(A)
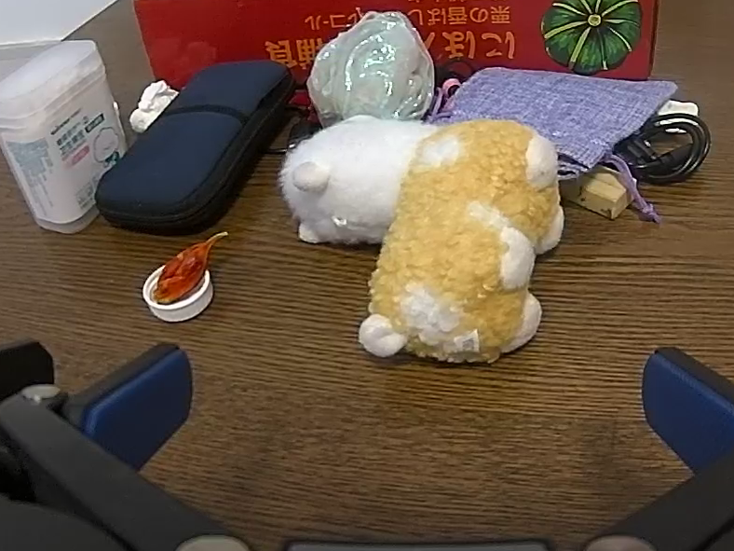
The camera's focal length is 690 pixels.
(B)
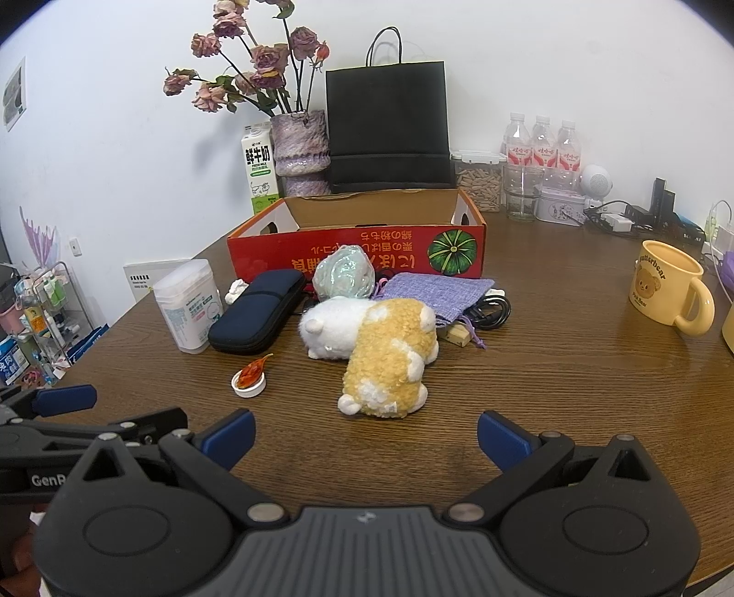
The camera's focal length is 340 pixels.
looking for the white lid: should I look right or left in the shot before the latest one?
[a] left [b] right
a
